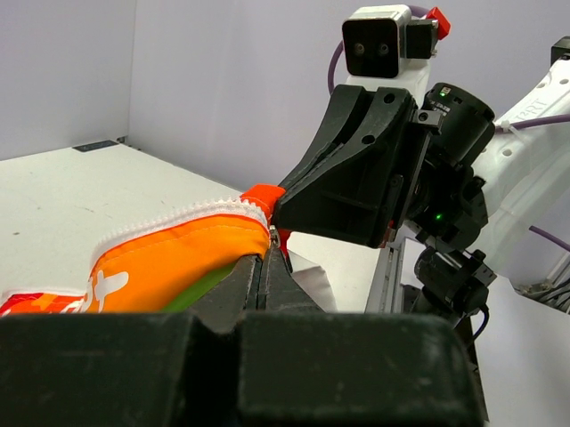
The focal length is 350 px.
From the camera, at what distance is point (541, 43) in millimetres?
574

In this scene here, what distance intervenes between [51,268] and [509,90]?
77.6 centimetres

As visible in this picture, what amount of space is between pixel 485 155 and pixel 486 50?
14.94 inches

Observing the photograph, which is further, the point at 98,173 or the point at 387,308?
the point at 98,173

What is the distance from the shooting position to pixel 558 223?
648mm

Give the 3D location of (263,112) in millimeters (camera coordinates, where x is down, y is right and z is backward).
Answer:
(-233, -34, -777)

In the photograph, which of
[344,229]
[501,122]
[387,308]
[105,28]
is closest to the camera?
[344,229]

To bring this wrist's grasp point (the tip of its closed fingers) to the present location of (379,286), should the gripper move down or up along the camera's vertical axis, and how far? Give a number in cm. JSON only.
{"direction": "down", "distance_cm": 10.2}

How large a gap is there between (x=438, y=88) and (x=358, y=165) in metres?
0.140

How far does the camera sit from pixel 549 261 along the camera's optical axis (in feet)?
2.246

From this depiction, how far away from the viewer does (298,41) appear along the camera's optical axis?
698 mm

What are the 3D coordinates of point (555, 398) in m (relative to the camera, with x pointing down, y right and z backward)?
(0.245, 0.375, -0.470)

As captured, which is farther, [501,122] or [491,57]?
[491,57]

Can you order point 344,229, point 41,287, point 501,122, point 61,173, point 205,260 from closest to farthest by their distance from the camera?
1. point 205,260
2. point 344,229
3. point 501,122
4. point 41,287
5. point 61,173

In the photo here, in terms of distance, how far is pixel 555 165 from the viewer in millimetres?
382

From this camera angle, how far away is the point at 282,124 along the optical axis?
77.2 cm

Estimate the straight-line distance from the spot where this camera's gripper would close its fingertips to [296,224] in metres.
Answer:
0.044

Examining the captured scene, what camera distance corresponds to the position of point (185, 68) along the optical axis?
0.803m

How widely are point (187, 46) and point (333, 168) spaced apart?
2.380ft

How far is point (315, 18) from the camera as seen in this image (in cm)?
67.3

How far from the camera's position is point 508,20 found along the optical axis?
1.893 feet

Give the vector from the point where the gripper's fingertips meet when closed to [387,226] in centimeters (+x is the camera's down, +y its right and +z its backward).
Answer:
(-1.1, 7.5, -7.2)

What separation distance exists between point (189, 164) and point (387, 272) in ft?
1.801

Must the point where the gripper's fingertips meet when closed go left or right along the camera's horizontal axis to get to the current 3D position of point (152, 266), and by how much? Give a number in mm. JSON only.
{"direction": "left", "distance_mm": 45}

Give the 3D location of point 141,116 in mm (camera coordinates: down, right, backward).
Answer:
(-257, -352, -893)

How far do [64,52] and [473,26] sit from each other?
29.85 inches

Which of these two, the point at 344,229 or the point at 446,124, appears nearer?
the point at 344,229
